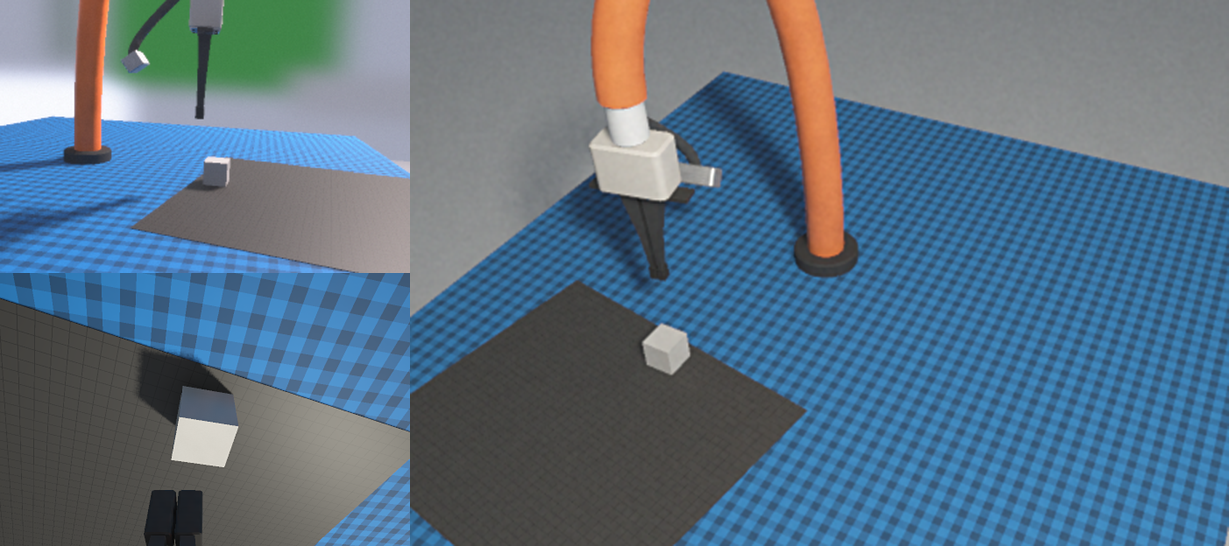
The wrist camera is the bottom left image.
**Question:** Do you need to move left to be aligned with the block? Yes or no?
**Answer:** No

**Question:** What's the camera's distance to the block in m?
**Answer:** Looks like 0.176 meters.

